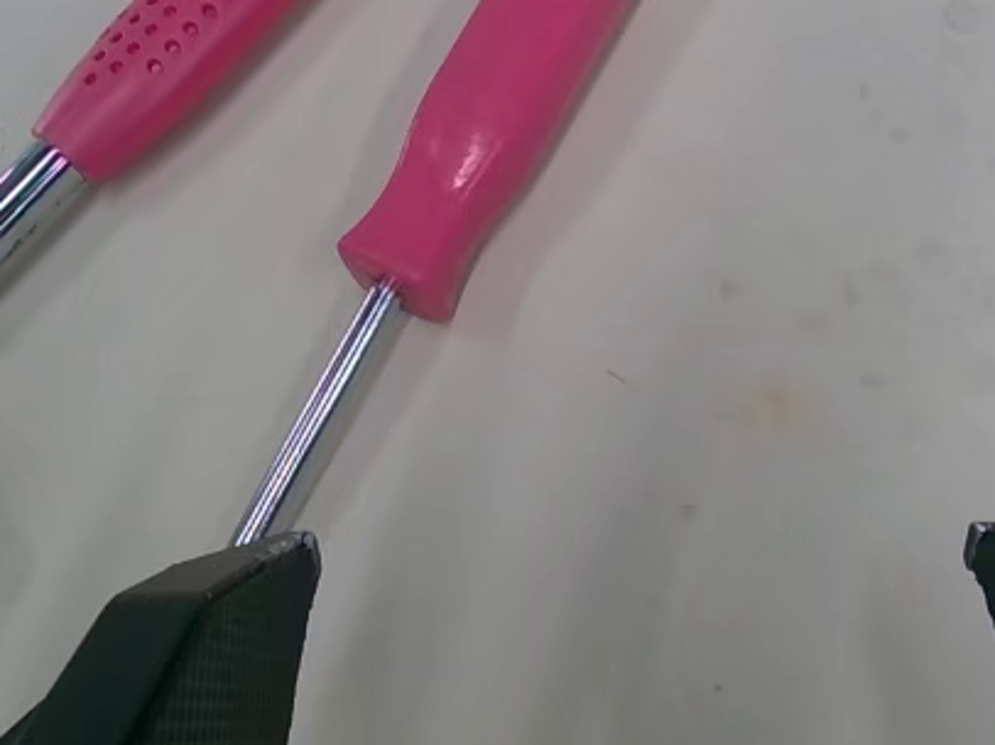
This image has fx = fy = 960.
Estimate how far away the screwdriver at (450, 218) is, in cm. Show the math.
Real size: about 1.7 cm
Opposite edges: (391, 184), (484, 238)
Size in pixels = sqrt((484 - 391)^2 + (238 - 184)^2) = 108 px
Depth = focal length * real size / size in pixels = 960 * 1.7 / 108 = 15.1 cm
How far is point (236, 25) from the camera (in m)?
0.17
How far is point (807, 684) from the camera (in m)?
0.14
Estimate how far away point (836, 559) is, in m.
0.14
